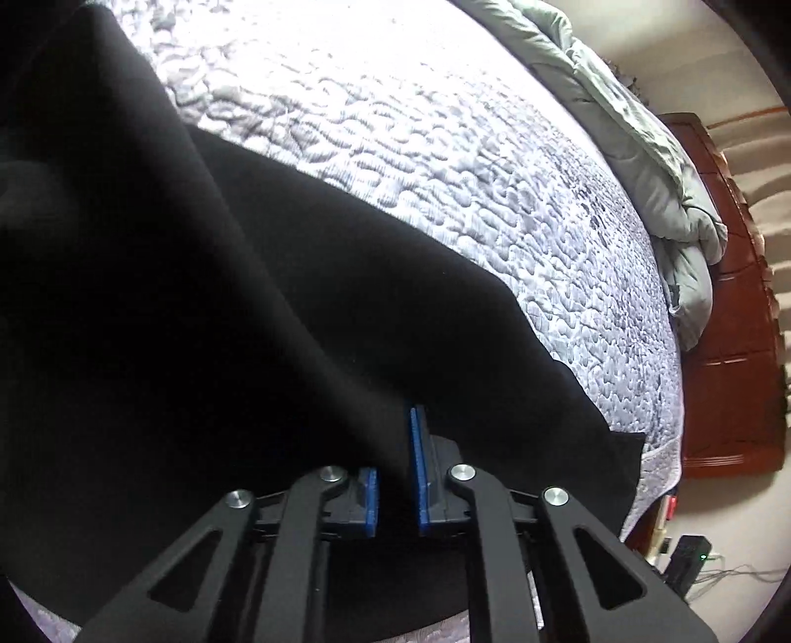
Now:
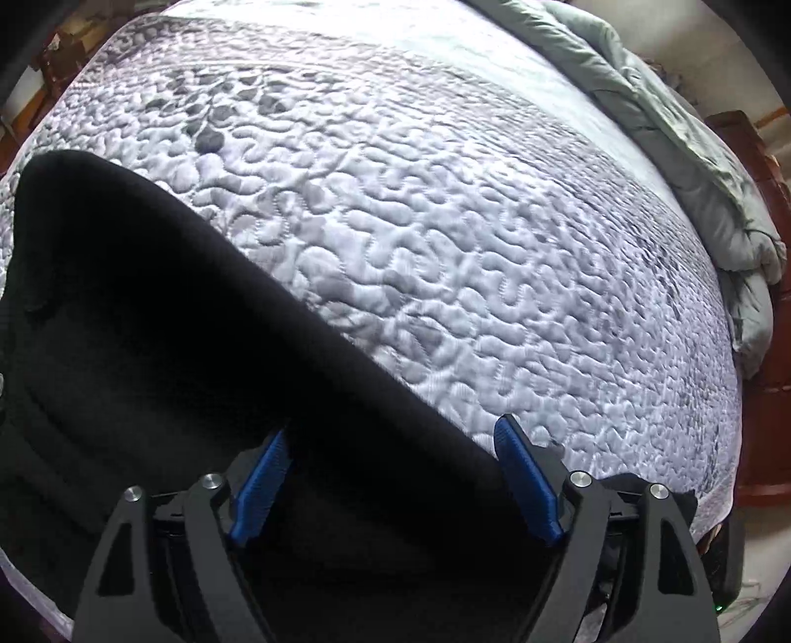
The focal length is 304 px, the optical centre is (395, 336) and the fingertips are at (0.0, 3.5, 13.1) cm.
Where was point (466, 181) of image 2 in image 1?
[371, 66]
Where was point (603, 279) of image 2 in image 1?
[510, 163]
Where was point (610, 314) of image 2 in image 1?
[518, 191]
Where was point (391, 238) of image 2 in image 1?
[289, 77]
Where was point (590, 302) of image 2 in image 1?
[493, 172]
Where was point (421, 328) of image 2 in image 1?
[298, 129]
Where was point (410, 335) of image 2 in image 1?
[286, 131]
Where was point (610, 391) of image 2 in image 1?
[525, 259]
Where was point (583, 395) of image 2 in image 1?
[488, 245]
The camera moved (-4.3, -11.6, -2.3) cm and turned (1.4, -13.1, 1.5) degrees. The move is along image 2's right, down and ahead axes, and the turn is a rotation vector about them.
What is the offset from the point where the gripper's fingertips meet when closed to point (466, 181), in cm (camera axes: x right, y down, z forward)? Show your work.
Match in image 1: (371, 66)
Lens distortion: too large to triangulate
Depth ≈ 22.5 cm
Right of the camera ≈ 5.9 cm
Down from the camera ≈ -12.9 cm
Offset = (right, down, depth) - fingertips = (5.9, -12.9, 22.5) - (0.0, 3.5, 13.1) = (5.9, -16.4, 9.4) cm
Is that point where the fingertips would close? no
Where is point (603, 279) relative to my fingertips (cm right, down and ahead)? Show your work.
Match in image 1: (510, 163)
Lens distortion: too large to triangulate
Depth ≈ 25.6 cm
Right of the camera ≈ 21.6 cm
Down from the camera ≈ -5.8 cm
Offset = (right, down, depth) - fingertips = (21.6, -5.8, 25.6) - (0.0, 3.5, 13.1) = (21.6, -9.3, 12.5) cm
Is that point where the fingertips would close? no
